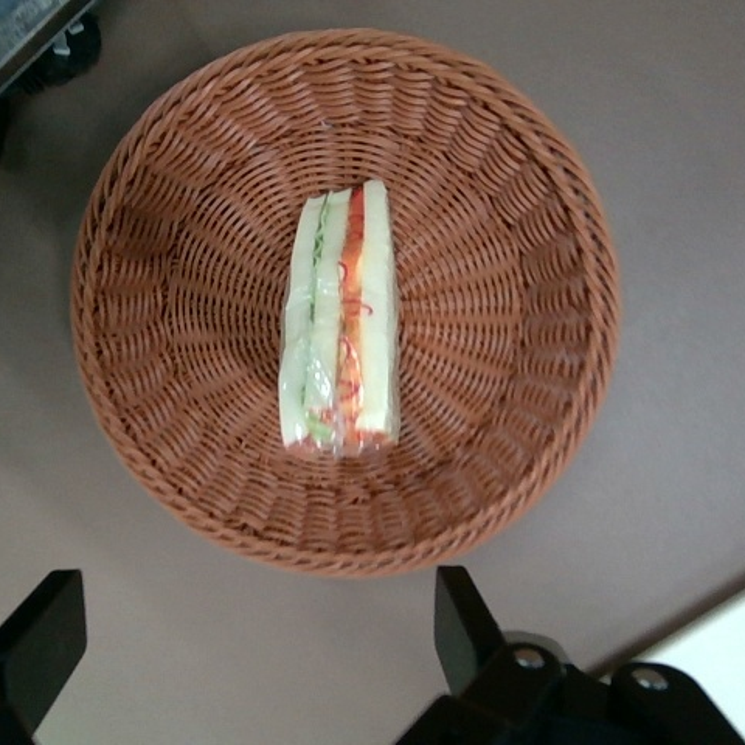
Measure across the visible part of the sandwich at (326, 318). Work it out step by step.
True size: about 5.4 cm
Edge pixels: (283, 319), (396, 317)
Size in pixels = sqrt((396 - 283)^2 + (319 - 317)^2) = 113 px
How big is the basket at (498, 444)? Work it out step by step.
True size: about 28.9 cm
Edge pixels: (345, 31), (345, 575)
Size in pixels = 575 - 31 = 544 px
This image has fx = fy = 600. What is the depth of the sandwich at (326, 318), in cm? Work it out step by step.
Distance = focal length * true size / size in pixels = 600 * 5.4 / 113 = 28.7 cm
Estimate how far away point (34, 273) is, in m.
0.384
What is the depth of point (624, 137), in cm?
33.9
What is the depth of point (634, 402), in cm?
37.3
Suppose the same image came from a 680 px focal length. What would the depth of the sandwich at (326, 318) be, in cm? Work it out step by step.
Distance = focal length * true size / size in pixels = 680 * 5.4 / 113 = 32.5 cm
